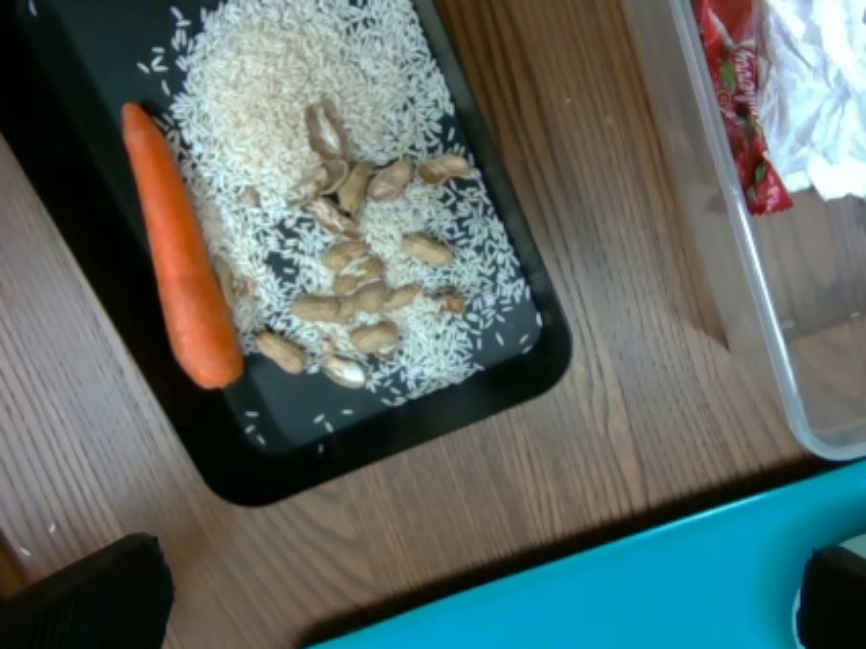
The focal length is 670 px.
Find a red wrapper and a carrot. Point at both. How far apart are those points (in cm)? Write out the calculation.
Red wrapper: pixel (715, 15), depth: about 27.3 cm
Carrot: pixel (195, 314), depth: about 30.7 cm
Gap across the image: about 26.0 cm
Depth gap = 30.7 - 27.3 = 3.4 cm
Total distance = sqrt(gap across the image^2 + depth gap^2) = sqrt(26.0^2 + 3.4^2) = 26.2 cm
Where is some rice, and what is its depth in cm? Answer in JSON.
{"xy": [310, 37], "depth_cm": 29.7}
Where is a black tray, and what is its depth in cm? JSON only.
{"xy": [64, 138], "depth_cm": 30.2}
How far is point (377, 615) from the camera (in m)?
0.380
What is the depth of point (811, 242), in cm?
33.5
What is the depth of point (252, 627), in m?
0.379
